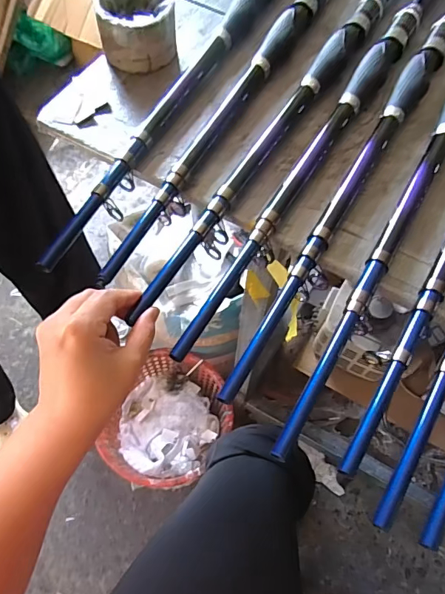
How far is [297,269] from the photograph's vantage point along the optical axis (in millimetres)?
359

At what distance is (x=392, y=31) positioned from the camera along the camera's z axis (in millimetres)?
514

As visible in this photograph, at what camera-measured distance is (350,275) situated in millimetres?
374

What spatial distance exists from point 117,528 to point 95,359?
852 millimetres

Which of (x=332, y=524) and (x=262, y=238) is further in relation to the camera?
(x=332, y=524)

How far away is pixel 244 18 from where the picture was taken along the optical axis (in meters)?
0.531

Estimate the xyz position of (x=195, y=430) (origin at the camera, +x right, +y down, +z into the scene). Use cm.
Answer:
(-5.9, 29.2, 88.8)

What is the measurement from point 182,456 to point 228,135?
2.138 ft

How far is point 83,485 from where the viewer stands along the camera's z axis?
996 mm

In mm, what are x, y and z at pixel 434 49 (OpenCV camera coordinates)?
(221, -253, 493)

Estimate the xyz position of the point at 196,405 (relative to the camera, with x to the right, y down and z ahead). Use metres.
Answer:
(-0.057, 0.236, 0.890)

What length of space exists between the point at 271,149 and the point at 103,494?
901mm

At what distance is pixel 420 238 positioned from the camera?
0.396m

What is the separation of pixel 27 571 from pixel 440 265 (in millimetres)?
412

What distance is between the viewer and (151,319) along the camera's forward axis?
1.098 feet

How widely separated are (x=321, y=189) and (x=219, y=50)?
0.211 metres

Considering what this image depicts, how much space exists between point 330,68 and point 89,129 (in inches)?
10.34

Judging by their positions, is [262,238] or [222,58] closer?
[262,238]

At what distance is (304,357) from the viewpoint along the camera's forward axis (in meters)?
1.050

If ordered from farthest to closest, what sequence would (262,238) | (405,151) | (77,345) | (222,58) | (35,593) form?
(35,593)
(222,58)
(405,151)
(262,238)
(77,345)

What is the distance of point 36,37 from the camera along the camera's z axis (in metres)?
1.715

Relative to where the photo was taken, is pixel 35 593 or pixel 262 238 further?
pixel 35 593

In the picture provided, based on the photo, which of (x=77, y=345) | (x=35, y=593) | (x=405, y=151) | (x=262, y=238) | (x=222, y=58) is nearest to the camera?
(x=77, y=345)
